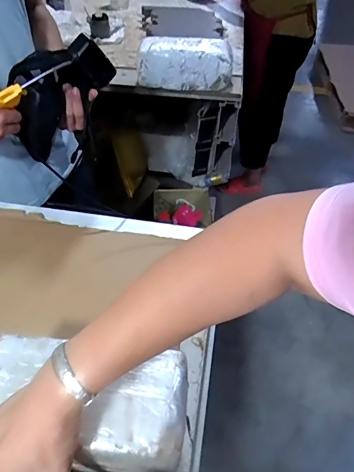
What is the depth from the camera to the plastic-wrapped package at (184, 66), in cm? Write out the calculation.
Opposite edges: (137, 63), (232, 65)
Real size across the view ≈ 25.1 cm
Size in pixels = sqrt((232 - 137)^2 + (65 - 63)^2) = 95 px
Focal length ≈ 380 px
Depth = focal length * real size / size in pixels = 380 * 25.1 / 95 = 100.4 cm
